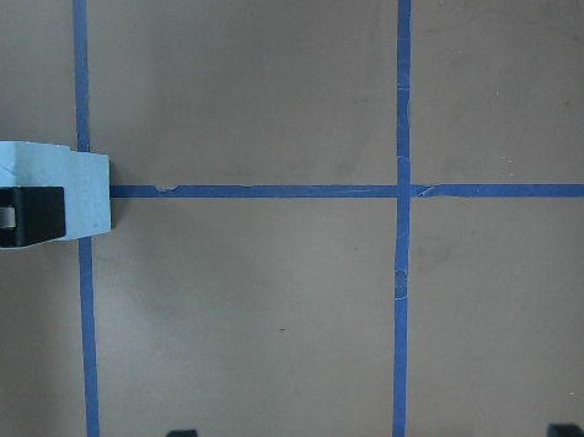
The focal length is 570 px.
Camera distance of pixel (x=208, y=33)?
A) 21 cm B) 92 cm C) 10 cm D) 44 cm
Answer: D
Based on this photo, what's the distance between pixel (x=476, y=57) and pixel (x=271, y=295)?
A) 11 cm B) 24 cm C) 5 cm D) 53 cm
Answer: B
What's the 3D distance pixel (x=405, y=415) to pixel (x=208, y=33)?
A) 71 cm B) 152 cm C) 33 cm D) 16 cm
Answer: C
what is distance of pixel (x=385, y=4) to the camera
A) 91 cm B) 43 cm C) 195 cm D) 20 cm
Answer: B
